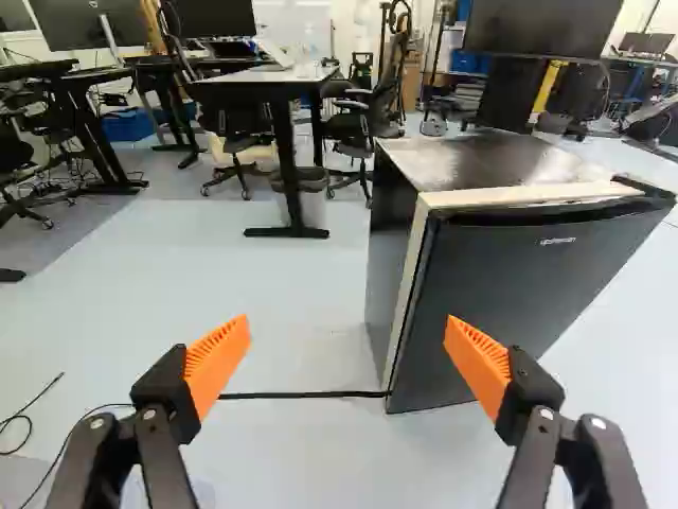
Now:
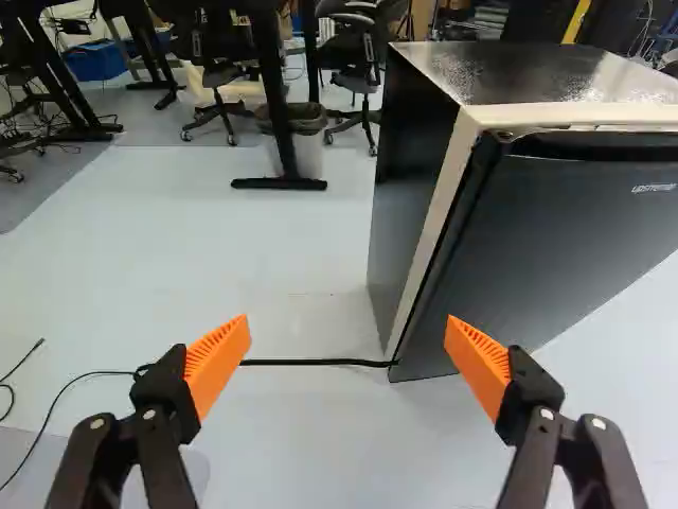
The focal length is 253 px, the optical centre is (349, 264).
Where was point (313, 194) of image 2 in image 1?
[316, 242]
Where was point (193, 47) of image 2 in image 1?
[219, 123]
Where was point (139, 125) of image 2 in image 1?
[162, 181]
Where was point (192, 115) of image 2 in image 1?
[211, 174]
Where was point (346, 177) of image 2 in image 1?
[346, 226]
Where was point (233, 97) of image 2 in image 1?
[249, 159]
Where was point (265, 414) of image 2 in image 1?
[269, 445]
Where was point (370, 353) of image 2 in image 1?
[367, 385]
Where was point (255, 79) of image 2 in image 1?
[268, 144]
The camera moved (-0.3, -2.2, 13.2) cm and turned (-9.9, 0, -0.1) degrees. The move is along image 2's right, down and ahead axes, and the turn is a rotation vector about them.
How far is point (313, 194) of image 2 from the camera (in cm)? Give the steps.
Same point in image 1: (316, 242)
Lens distortion: small
Corrected for the turn = (316, 242) rotated by (9.9, 0, 0.1) degrees = (315, 197)
Parallax in y = 197 − 194 = 3 px, too small to triangulate
Depth by eye ≈ 150.3 cm
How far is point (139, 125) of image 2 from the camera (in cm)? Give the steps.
Same point in image 1: (162, 181)
Lens distortion: small
Corrected for the turn = (162, 181) rotated by (9.9, 0, 0.1) degrees = (148, 129)
Parallax in x = 148 − 139 = 9 px, too small to triangulate
Depth by eye ≈ 217.0 cm
